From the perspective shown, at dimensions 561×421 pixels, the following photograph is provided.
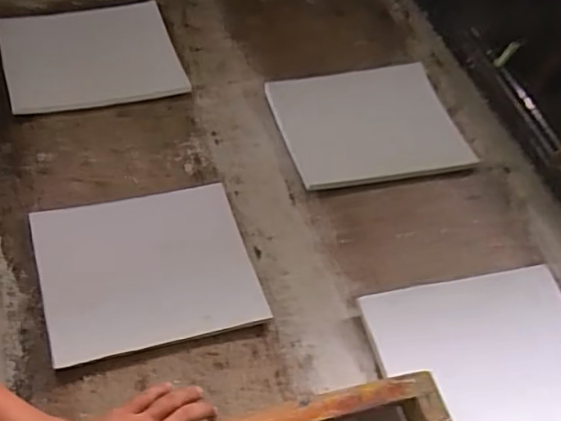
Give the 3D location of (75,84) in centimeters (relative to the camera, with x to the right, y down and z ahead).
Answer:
(-30.5, -18.9, 81.0)

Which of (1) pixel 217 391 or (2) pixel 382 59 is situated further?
(2) pixel 382 59

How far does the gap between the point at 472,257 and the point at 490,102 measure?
282 mm

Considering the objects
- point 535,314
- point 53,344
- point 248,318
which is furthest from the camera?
point 535,314

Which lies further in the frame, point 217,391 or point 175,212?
point 175,212

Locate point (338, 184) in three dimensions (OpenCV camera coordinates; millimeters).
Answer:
(73, -35, 834)

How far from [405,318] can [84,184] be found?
450 millimetres

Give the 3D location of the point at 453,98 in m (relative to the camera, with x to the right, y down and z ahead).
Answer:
(0.259, -0.172, 0.993)

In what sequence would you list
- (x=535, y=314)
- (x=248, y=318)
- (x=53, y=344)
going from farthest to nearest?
(x=535, y=314)
(x=248, y=318)
(x=53, y=344)

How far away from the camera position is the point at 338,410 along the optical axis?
62.4 cm

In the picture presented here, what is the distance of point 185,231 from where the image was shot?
0.738m

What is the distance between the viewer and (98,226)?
71.0 cm

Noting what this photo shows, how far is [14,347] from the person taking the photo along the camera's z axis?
0.604 metres

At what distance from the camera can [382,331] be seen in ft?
2.414

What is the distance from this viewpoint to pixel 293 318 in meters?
0.722

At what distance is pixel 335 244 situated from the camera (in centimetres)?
78.9

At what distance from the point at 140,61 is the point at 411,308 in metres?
0.521

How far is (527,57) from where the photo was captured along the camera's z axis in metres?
1.500

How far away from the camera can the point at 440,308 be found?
2.476 ft

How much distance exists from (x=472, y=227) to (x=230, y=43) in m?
0.452

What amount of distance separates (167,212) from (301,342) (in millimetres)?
238

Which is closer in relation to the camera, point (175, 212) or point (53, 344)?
point (53, 344)

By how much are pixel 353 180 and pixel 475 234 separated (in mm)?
178
